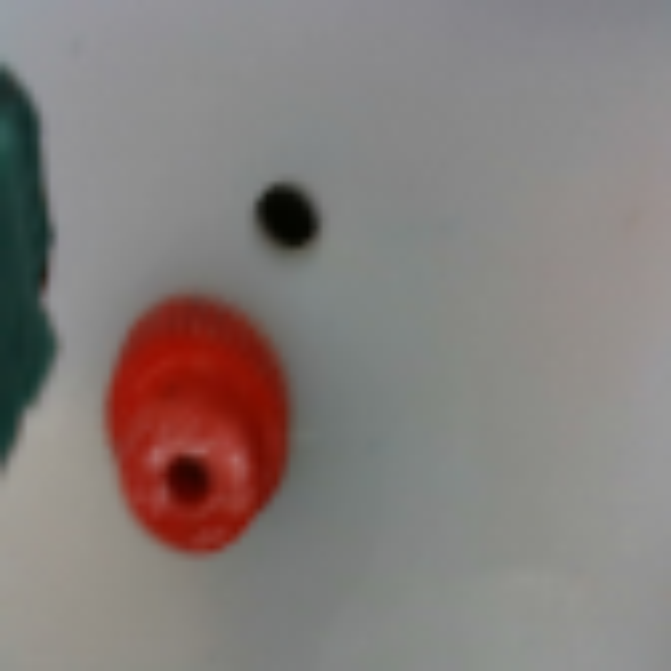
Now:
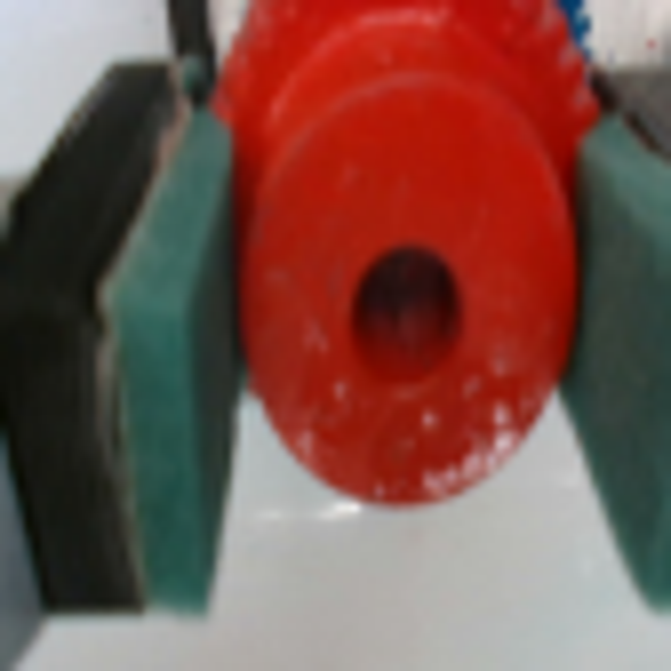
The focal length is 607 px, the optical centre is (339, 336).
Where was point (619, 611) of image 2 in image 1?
out of view
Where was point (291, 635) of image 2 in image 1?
out of view
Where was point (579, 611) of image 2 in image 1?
out of view
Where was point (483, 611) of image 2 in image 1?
out of view
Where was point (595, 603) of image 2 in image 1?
out of view
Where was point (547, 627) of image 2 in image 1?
out of view
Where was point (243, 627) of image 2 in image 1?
out of view
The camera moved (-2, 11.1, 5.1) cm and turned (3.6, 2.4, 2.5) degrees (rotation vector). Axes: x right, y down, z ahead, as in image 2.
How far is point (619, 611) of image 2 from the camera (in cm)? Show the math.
Same point in image 1: out of view, so can't triangulate
Depth by eye ≈ 33.4 cm
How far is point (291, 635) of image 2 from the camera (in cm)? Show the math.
Same point in image 1: out of view, so can't triangulate
Depth by eye ≈ 33.5 cm
